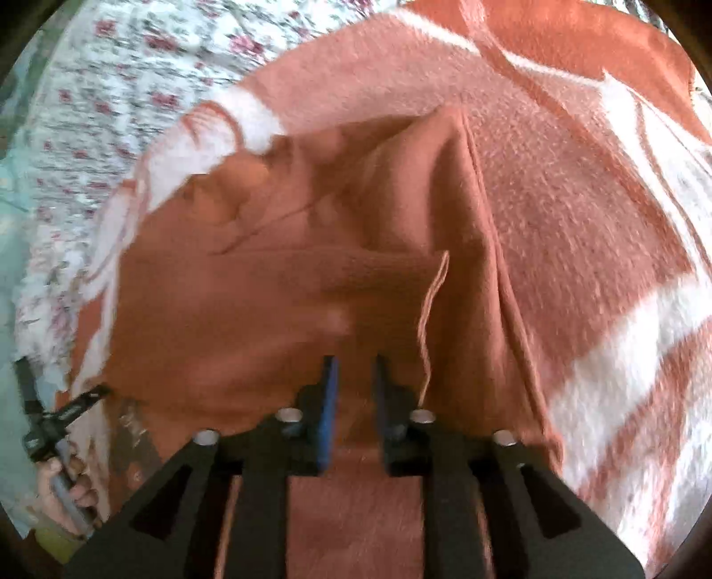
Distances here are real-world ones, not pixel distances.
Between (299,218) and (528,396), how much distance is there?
7.51 inches

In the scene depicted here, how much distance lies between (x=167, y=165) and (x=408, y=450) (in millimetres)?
451

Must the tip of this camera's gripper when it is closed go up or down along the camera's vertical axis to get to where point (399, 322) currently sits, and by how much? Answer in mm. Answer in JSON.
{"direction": "up", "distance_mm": 22}

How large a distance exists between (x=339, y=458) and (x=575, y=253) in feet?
0.552

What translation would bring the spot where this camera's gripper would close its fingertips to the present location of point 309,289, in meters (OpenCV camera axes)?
(-0.027, -0.038, 0.028)

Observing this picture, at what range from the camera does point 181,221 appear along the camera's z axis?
252 millimetres

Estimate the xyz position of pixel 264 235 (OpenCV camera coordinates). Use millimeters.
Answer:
(-74, -47, 211)

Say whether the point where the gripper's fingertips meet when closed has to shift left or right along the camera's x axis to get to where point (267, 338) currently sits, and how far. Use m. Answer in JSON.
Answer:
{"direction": "left", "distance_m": 0.054}

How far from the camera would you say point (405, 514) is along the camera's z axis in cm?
9.9

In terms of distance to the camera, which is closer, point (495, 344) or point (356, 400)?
point (495, 344)

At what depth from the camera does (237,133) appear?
0.273 m

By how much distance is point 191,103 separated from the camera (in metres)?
0.264

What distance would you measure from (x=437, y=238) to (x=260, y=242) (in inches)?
5.51

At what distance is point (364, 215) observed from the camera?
0.171 metres

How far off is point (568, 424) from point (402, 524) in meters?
0.093

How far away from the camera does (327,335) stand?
0.478 feet

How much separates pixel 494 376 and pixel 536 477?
0.191ft

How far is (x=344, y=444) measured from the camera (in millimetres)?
126

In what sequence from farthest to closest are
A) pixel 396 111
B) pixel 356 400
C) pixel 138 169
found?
pixel 138 169
pixel 396 111
pixel 356 400

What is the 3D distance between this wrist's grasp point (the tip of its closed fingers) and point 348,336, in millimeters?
19

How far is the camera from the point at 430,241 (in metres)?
0.144

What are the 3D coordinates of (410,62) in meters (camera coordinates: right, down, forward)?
(0.054, -0.228, 0.196)

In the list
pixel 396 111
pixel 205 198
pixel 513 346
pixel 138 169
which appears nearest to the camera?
pixel 513 346

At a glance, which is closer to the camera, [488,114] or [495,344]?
[495,344]

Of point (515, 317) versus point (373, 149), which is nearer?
point (515, 317)

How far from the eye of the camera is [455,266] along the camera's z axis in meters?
0.133

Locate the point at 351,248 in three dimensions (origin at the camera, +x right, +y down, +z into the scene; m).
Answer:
(-0.002, -0.027, 0.167)
